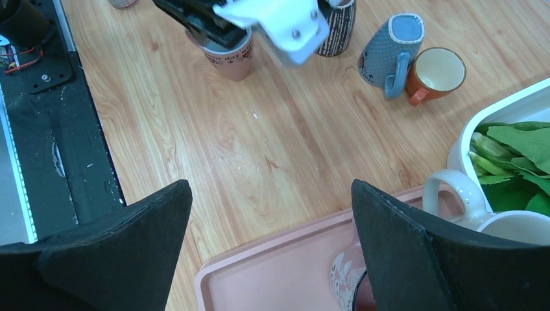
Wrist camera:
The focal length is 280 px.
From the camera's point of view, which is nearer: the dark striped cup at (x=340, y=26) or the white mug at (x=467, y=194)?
The white mug sits closer.
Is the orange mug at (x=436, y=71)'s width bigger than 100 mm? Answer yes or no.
No.
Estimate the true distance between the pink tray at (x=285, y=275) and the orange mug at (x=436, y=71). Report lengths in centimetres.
About 31.9 cm apart.
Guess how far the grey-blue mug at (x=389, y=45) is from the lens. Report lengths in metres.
The camera is 0.336 m from the grey-blue mug at (x=389, y=45).
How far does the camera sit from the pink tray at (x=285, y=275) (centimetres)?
That's 33.8 cm.
